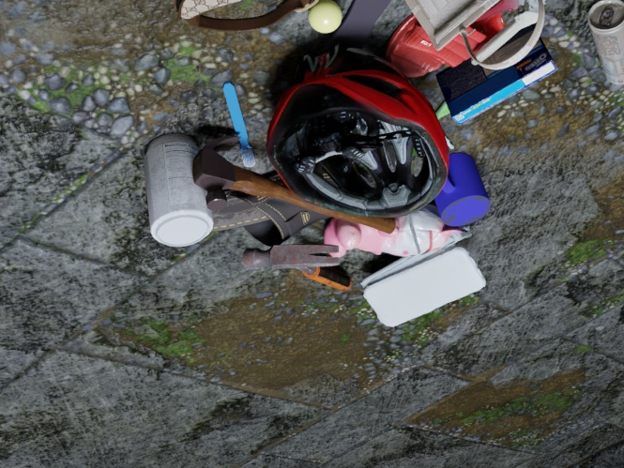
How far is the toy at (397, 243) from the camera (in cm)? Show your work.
Opposite edges: (325, 244), (458, 228)
Physical size parallel to the image plane: about 21.3 cm
Size in the image = sqrt((458 - 325)^2 + (244 - 228)^2) = 134 px
Focal length: about 860 px
Depth = focal length * physical size / size in the image = 860 * 21.3 / 134 = 136.7 cm
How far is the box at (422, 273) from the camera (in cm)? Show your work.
Opposite edges: (369, 304), (474, 261)
Physical size parallel to the image plane: about 19.6 cm
Size in the image = sqrt((474 - 369)^2 + (304 - 261)^2) = 113 px
Depth = focal length * physical size / size in the image = 860 * 19.6 / 113 = 149.2 cm
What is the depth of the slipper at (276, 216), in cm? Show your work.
Opposite edges: (225, 192), (322, 220)
Physical size parallel to the image plane: about 14.9 cm
Size in the image = sqrt((322 - 225)^2 + (220 - 192)^2) = 101 px
Depth = focal length * physical size / size in the image = 860 * 14.9 / 101 = 126.9 cm
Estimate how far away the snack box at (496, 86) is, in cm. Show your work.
Opposite edges: (444, 101), (553, 60)
Physical size parallel to the image plane: about 15.4 cm
Size in the image = sqrt((553 - 444)^2 + (101 - 60)^2) = 116 px
Depth = focal length * physical size / size in the image = 860 * 15.4 / 116 = 114.2 cm
